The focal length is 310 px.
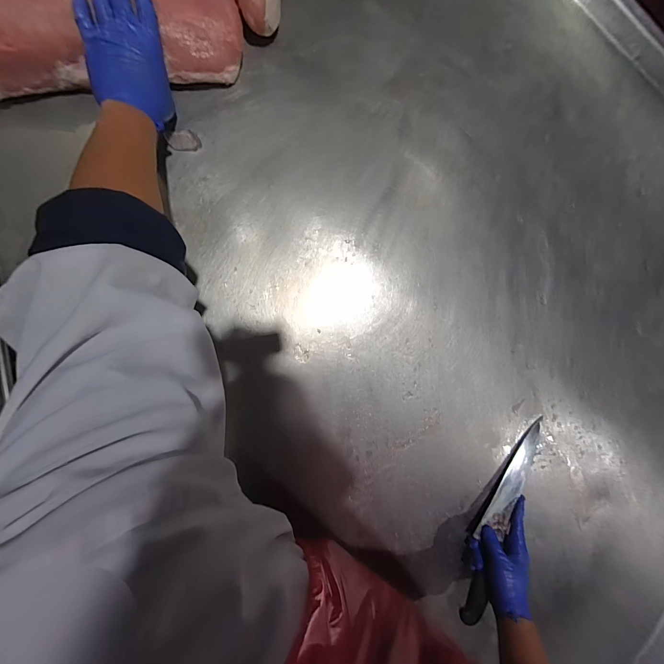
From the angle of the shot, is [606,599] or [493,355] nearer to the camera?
[493,355]

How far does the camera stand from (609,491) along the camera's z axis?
609 millimetres

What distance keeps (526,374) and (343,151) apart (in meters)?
0.50

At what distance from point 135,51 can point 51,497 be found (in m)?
0.48

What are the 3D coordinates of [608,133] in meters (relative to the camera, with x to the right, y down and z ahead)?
(0.494, -0.354, 0.560)

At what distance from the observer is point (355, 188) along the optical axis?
507 millimetres

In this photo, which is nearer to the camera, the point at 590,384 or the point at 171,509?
the point at 171,509

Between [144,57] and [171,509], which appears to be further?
[144,57]

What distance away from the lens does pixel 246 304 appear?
0.49 m

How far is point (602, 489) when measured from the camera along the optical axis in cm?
60.9

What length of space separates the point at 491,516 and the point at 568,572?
245mm

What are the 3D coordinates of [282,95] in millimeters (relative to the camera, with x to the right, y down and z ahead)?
(-75, -360, 476)

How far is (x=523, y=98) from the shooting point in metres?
0.54

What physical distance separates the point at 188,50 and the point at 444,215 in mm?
436

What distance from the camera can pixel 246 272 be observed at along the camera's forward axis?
49.2 centimetres

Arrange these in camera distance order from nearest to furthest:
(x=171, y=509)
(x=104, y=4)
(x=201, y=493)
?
(x=171, y=509)
(x=201, y=493)
(x=104, y=4)

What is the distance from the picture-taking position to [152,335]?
23.0cm

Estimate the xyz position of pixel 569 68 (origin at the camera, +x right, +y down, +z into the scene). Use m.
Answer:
(0.410, -0.456, 0.542)

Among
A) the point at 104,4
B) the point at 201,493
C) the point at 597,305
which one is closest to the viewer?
the point at 201,493

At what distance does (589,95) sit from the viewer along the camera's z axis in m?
0.55

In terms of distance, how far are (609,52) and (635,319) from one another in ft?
1.56

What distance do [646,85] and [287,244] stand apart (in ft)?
2.26

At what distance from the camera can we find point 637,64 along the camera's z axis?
0.55m
